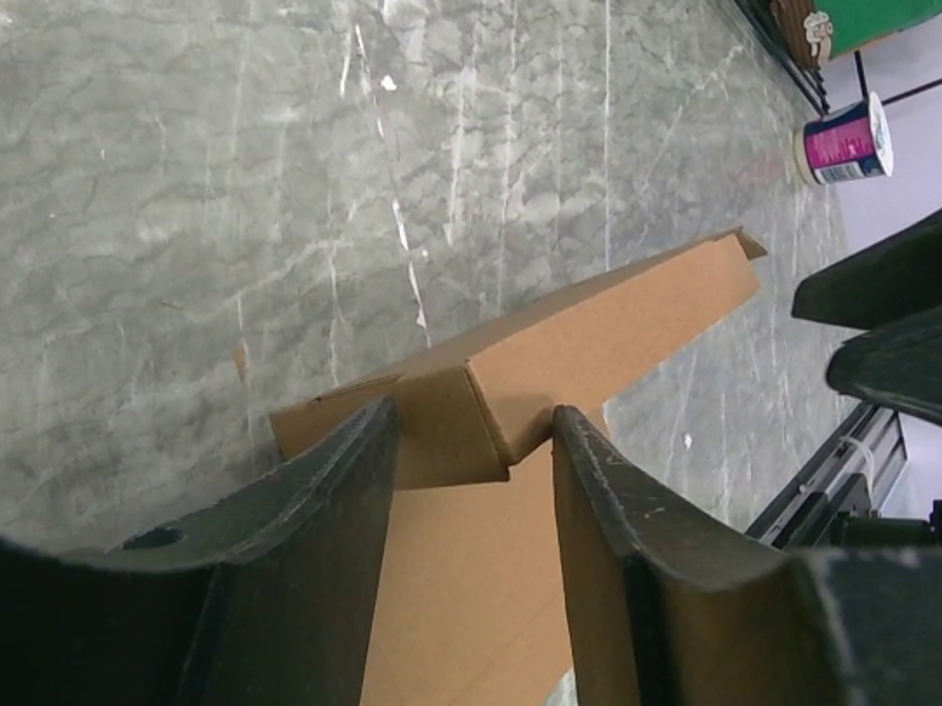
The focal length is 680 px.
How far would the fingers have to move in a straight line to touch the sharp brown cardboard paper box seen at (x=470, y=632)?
~12.3 centimetres.

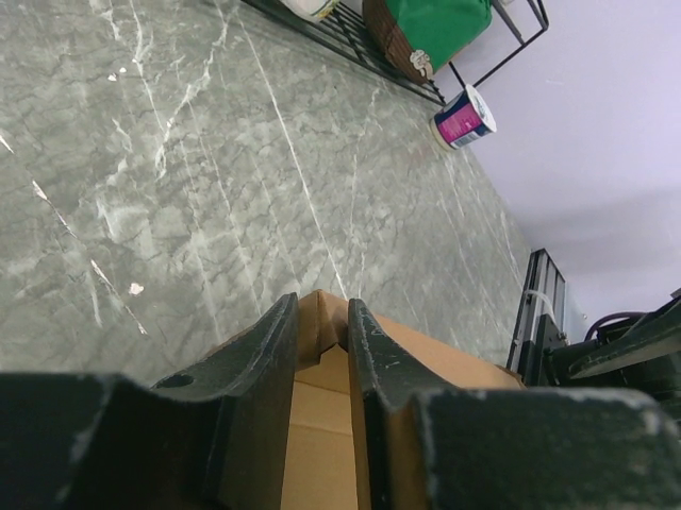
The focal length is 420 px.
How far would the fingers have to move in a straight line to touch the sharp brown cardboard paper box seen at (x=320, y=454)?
~11.5 centimetres.

